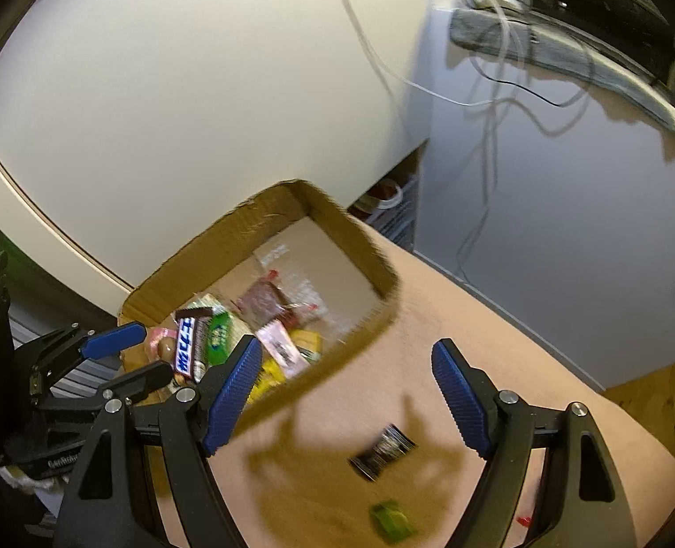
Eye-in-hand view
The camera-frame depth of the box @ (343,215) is 231 mm.
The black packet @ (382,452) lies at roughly 178 mm from the camera.
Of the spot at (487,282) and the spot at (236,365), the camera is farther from the spot at (487,282).
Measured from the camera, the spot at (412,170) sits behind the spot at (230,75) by 455 mm.
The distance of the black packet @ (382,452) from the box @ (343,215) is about 200 mm.
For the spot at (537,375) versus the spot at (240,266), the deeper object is the spot at (240,266).
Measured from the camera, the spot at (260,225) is 285 mm away.
